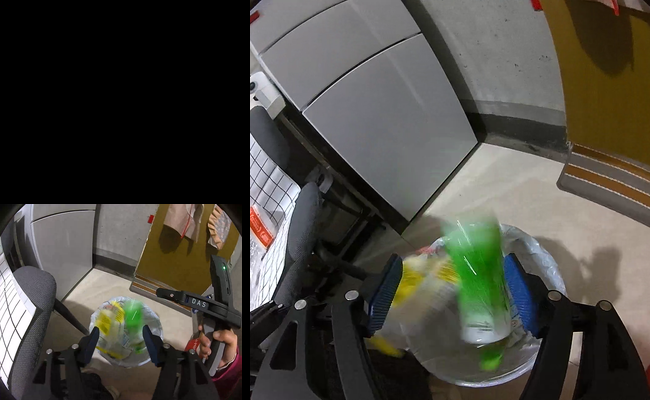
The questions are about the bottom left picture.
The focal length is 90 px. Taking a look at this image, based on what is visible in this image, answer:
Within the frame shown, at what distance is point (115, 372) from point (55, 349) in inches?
15.44

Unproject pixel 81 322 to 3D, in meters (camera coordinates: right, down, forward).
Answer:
(-0.261, 0.114, 0.565)

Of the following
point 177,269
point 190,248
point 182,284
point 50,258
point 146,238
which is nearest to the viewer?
point 50,258

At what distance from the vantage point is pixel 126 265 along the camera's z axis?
0.828m

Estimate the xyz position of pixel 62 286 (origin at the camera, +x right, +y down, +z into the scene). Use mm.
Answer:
(-415, -134, 557)

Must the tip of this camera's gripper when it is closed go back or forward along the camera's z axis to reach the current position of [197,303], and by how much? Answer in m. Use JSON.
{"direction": "back", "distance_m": 0.038}

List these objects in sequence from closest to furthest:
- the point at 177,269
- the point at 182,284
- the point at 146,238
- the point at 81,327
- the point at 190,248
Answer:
1. the point at 81,327
2. the point at 190,248
3. the point at 146,238
4. the point at 177,269
5. the point at 182,284

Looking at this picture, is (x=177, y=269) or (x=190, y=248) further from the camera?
(x=177, y=269)

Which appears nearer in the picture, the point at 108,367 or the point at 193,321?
the point at 108,367

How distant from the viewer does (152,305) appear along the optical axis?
760 millimetres

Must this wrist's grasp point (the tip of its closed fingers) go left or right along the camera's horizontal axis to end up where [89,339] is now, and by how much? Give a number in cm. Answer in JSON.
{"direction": "left", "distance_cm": 3.2}

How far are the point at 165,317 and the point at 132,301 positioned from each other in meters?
0.487

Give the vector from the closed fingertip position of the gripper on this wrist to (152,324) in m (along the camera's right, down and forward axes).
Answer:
(0.131, 0.044, 0.239)

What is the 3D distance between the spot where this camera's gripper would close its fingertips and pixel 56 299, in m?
0.130

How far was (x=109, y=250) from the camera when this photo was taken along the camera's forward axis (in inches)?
29.66

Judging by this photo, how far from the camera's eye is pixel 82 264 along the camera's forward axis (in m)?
0.680

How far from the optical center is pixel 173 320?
2.348 ft

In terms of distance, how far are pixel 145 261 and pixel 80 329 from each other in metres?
0.694

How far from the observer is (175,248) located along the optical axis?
19.63 inches

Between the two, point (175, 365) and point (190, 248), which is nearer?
point (175, 365)

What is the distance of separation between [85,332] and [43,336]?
18.7 cm

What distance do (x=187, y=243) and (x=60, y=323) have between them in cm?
106.5

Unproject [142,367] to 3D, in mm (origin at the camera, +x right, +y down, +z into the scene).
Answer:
(132, 378, 463)

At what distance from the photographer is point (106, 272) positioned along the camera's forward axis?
0.898 m

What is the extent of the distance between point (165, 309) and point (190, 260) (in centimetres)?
48.4

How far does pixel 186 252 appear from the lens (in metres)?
0.486

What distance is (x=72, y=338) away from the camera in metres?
0.493
